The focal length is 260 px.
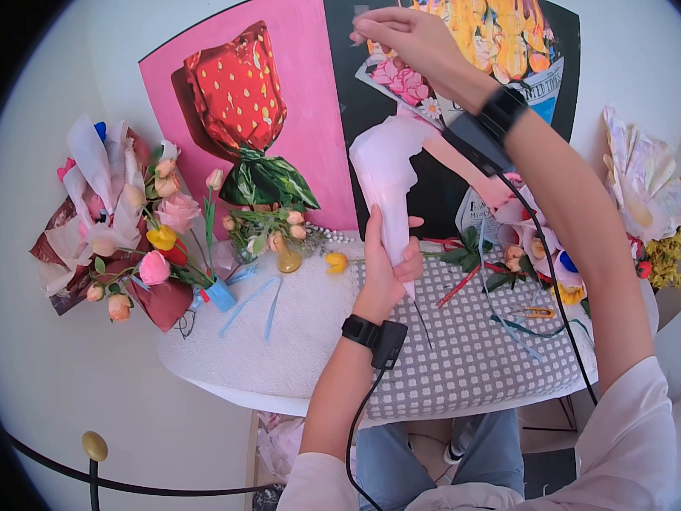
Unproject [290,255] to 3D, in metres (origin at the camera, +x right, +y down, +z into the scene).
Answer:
(-0.108, -0.001, 0.562)

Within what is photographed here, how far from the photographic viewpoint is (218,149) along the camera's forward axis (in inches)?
19.33

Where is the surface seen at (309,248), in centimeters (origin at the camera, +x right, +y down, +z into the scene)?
(-6.7, -1.5, 56.1)

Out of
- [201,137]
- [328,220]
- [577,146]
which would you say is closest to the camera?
[577,146]

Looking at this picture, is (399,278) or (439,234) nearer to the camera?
(399,278)

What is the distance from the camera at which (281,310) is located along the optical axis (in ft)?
1.676

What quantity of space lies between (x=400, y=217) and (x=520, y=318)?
11.73 inches

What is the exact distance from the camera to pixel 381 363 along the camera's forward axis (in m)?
0.331

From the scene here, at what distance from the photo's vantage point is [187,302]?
55.6 cm

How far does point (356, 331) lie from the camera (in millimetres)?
357

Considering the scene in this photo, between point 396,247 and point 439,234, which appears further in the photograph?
point 439,234

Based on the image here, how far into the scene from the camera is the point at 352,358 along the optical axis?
1.142ft

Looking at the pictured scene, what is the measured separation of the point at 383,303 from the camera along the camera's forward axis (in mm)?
372

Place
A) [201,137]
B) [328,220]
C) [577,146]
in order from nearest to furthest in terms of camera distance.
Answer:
[577,146], [201,137], [328,220]

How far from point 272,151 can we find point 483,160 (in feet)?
1.358

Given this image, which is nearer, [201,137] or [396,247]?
[396,247]

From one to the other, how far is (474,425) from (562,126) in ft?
2.548

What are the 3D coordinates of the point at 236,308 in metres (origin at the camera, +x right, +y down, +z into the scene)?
(-0.228, 0.112, 0.530)

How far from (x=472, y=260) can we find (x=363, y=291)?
269mm

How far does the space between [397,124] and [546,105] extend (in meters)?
0.293

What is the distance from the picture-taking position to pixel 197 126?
45.4 cm

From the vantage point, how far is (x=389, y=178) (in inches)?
14.02

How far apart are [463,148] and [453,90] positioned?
0.220 ft
